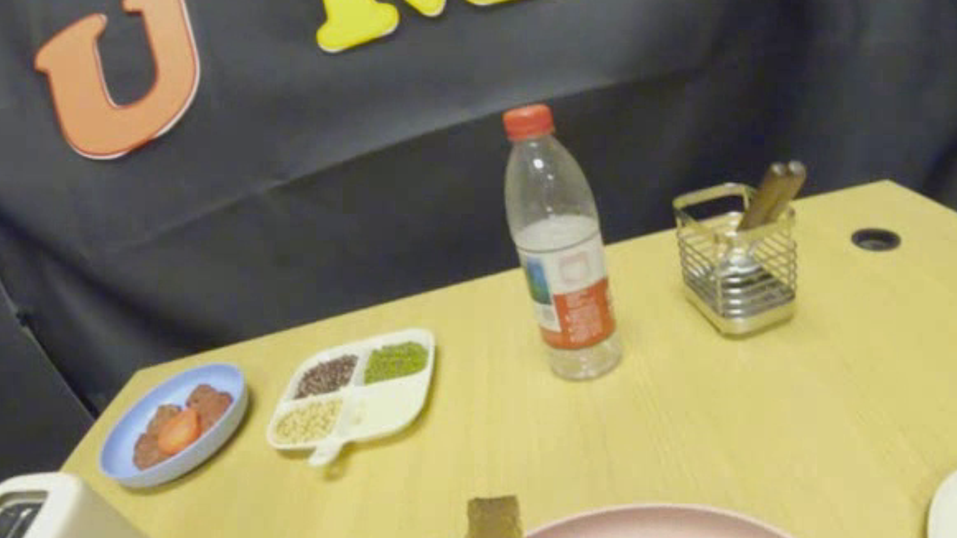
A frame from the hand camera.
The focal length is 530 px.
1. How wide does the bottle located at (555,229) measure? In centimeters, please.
6
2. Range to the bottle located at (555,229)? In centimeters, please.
34
